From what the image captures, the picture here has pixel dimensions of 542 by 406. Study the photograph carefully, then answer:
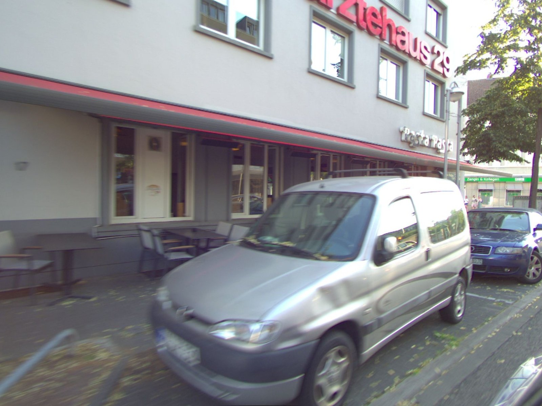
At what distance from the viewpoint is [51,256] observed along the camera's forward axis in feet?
16.9

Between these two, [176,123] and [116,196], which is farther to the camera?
[116,196]

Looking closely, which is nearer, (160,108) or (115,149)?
(160,108)

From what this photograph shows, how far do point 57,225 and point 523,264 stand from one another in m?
7.81

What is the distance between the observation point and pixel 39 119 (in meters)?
4.98

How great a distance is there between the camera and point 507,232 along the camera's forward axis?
6480 millimetres

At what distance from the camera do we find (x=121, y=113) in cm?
392

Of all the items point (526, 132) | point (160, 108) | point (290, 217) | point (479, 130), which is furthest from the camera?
point (479, 130)

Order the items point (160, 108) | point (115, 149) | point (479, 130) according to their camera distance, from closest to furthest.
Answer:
point (160, 108) → point (115, 149) → point (479, 130)

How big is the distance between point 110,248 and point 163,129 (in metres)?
2.35

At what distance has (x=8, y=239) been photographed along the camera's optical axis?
4.51 m

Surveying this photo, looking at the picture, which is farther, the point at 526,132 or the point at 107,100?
the point at 526,132

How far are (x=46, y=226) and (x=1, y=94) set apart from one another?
249 centimetres

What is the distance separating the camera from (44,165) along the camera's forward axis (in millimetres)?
5057

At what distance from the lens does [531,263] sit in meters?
6.08

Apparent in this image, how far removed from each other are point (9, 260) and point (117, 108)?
2.55m

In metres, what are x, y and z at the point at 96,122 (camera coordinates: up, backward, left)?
(1.29, -5.50, 2.92)

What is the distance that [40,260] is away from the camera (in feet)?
16.6

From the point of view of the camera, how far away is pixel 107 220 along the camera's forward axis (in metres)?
5.63

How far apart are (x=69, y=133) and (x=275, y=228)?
4012 mm

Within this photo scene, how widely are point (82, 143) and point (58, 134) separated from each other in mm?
356

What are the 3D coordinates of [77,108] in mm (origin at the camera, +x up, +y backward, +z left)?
(1000, -3620, 2130)

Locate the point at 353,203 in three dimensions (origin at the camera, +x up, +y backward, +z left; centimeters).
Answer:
(0, -365, -89)
